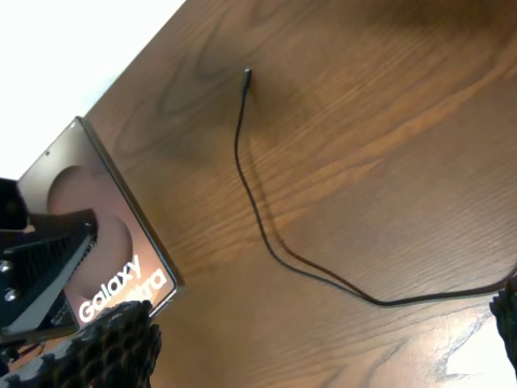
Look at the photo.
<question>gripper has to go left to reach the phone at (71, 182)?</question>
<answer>yes</answer>
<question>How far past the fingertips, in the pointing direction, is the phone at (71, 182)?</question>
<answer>16.1cm forward.</answer>
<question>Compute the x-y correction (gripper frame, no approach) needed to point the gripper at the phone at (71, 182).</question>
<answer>17.7cm left and 2.8cm down.</answer>
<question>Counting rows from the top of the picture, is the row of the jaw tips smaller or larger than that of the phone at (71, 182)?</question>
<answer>Larger.</answer>
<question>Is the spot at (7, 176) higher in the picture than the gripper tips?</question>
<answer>Yes.</answer>
